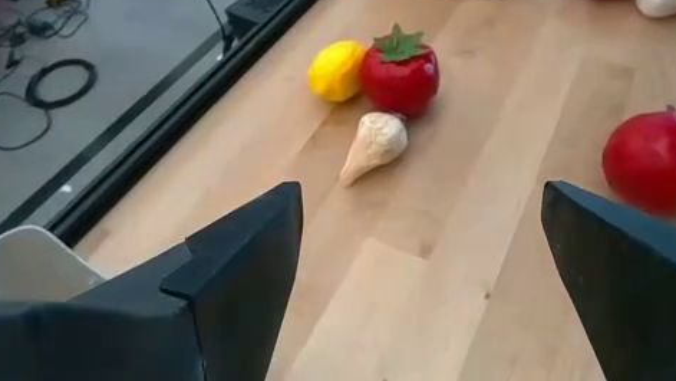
Input: If the gripper's lateral error is its position minus the red tomato at (x=660, y=157)'s, with leftward positive in the camera view, is that error negative or positive? Answer in JSON.
Output: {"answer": "positive"}
Input: In the camera image, which way should you not move to go from the garlic bulb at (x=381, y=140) toward the red tomato at (x=660, y=157), left or right? Answer in JSON.
Output: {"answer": "left"}
